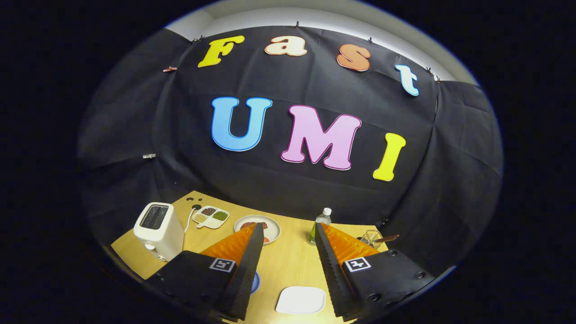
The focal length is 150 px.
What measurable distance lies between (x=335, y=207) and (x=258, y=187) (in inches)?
17.54

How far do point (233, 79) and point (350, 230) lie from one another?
112.3 cm

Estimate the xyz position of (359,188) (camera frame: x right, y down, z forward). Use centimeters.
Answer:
(37.7, 13.1, 75.8)

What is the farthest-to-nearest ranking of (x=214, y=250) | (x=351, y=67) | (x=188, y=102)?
(x=188, y=102) > (x=351, y=67) > (x=214, y=250)

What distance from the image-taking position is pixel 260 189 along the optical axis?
78.2cm

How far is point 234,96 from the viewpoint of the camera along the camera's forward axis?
665 millimetres

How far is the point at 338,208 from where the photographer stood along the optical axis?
2.585 ft

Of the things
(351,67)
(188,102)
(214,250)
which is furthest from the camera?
(188,102)

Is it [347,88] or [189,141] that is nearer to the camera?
[347,88]

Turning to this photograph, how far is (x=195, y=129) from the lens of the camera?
28.64 inches

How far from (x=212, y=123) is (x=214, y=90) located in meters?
0.242

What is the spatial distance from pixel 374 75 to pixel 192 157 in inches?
49.14

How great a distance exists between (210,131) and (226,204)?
0.484 m

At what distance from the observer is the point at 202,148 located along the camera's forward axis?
2.482 feet

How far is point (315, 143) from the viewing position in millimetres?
704

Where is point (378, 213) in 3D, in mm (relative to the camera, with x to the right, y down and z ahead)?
(565, 341, 803)

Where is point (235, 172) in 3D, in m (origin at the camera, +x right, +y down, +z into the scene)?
(-0.316, 0.029, 0.773)

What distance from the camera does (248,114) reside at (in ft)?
2.251

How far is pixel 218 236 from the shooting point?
0.497 metres

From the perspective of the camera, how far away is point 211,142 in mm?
742

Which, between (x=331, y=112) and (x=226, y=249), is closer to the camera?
(x=226, y=249)

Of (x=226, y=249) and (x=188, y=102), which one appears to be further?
(x=188, y=102)

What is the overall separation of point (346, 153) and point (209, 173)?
78.8cm
